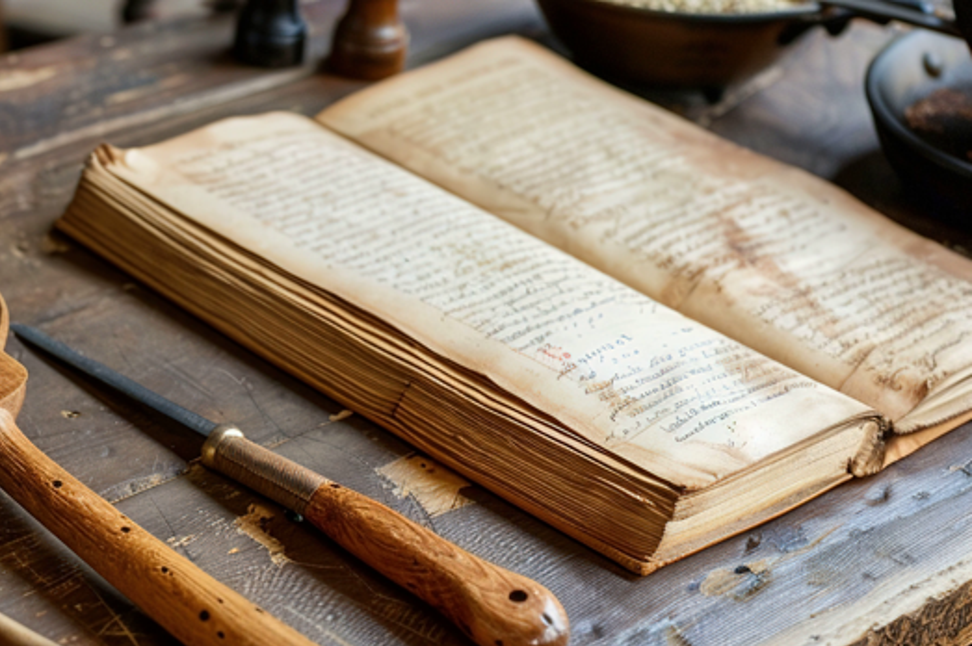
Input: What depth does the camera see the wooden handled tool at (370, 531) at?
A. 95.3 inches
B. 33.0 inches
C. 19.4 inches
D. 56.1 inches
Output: C.
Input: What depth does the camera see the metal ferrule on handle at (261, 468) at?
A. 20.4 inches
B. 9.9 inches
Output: A.
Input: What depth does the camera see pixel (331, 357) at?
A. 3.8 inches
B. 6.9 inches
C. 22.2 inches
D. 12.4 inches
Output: C.
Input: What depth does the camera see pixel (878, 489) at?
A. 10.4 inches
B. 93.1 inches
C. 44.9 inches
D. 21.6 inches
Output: D.
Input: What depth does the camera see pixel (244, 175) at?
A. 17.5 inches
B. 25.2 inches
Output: B.
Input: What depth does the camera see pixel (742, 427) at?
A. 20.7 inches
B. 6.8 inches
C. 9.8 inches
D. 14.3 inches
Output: A.
